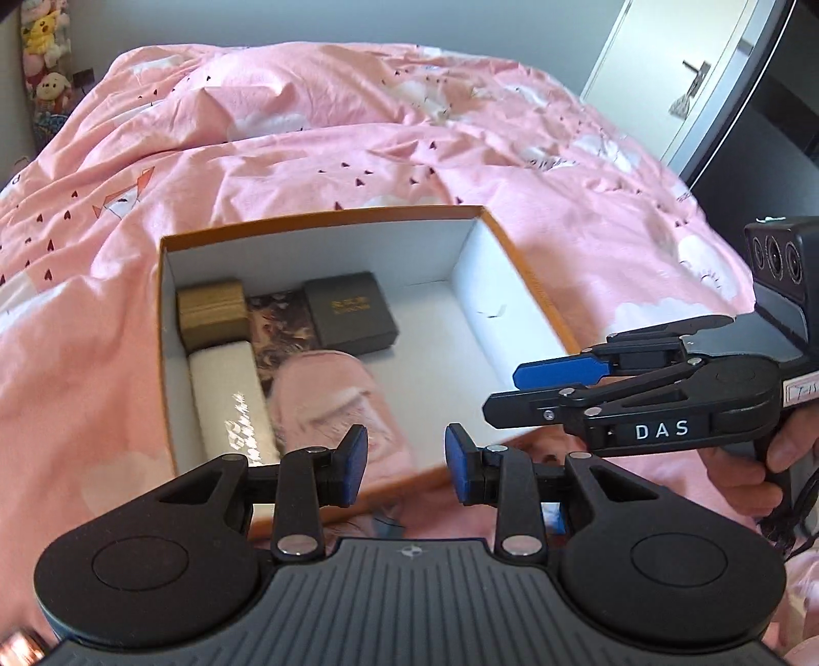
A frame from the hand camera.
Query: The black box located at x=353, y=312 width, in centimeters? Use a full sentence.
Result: Side to side, the width of the black box located at x=353, y=312 is about 7.3 cm.
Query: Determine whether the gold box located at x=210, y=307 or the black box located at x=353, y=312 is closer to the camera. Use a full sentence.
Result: For the gold box located at x=210, y=307 versus the black box located at x=353, y=312, closer to the camera is the gold box.
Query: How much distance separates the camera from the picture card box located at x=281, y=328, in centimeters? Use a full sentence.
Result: The picture card box located at x=281, y=328 appears at a camera distance of 32.3 cm.
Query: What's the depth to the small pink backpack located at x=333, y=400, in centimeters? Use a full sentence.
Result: The small pink backpack located at x=333, y=400 appears at a camera distance of 26.2 cm.
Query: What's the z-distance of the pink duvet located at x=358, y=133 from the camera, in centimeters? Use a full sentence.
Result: In this image, the depth of the pink duvet located at x=358, y=133 is roughly 51.9 cm.
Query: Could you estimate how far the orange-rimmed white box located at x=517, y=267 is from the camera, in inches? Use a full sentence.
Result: In this image, the depth of the orange-rimmed white box located at x=517, y=267 is roughly 13.0 in.
